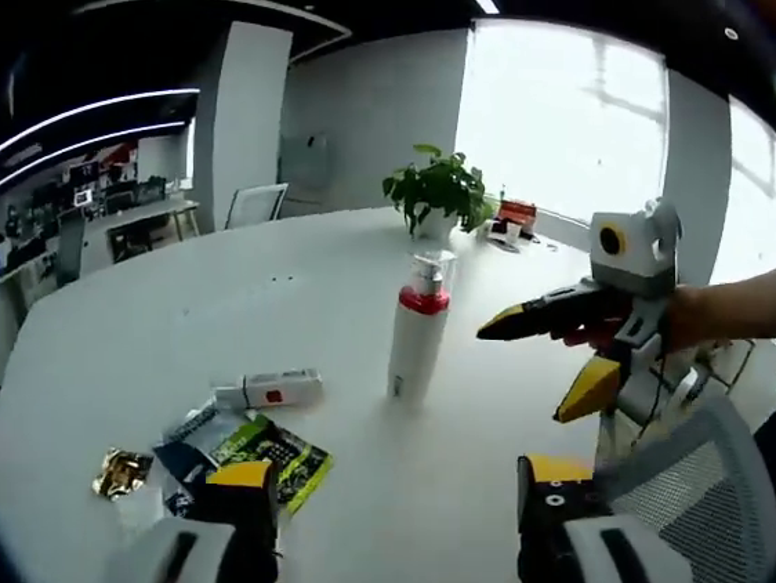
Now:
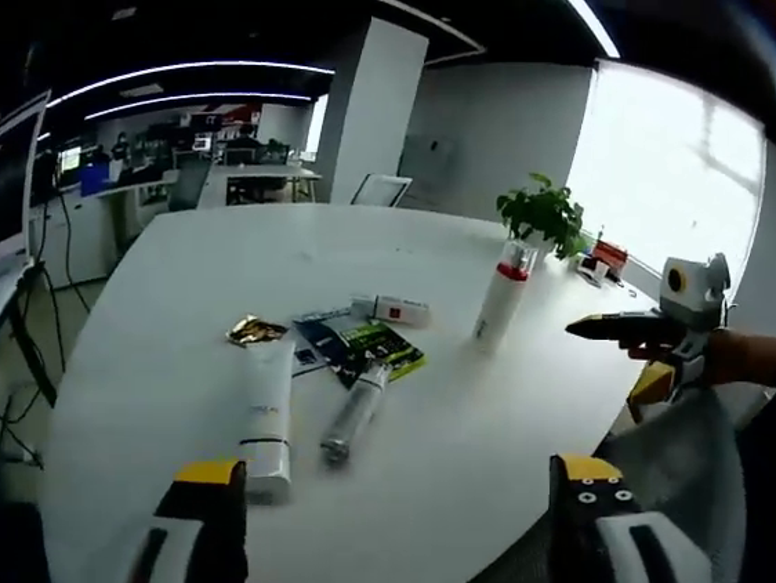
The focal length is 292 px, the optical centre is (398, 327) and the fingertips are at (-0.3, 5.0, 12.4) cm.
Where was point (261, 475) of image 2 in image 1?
out of view
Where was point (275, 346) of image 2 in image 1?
[142, 495]
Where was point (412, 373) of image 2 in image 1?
[318, 489]
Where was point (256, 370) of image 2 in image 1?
[126, 543]
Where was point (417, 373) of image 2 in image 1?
[325, 484]
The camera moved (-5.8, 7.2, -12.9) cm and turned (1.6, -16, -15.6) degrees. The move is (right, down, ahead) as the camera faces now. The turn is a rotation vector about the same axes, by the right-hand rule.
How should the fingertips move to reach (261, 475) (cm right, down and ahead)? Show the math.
Same point in image 1: out of view, so can't triangulate
Depth by eye ≈ 17.6 cm
Right of the camera ≈ -10.0 cm
Down from the camera ≈ 10.8 cm
Offset = (right, down, depth) - fingertips = (-10.0, 10.8, 17.6) - (-0.3, 5.0, 12.4) = (-9.7, 5.8, 5.2) cm
Is that point where the fingertips would close? no
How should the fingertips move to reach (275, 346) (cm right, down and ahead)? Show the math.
Same point in image 1: (142, 495)
Lens distortion: too large to triangulate
Depth by eye ≈ 32.7 cm
Right of the camera ≈ -14.8 cm
Down from the camera ≈ 2.2 cm
Offset = (right, down, depth) - fingertips = (-14.8, 2.2, 32.7) - (-0.3, 5.0, 12.4) = (-14.5, -2.8, 20.3) cm
Is that point where the fingertips would close? no
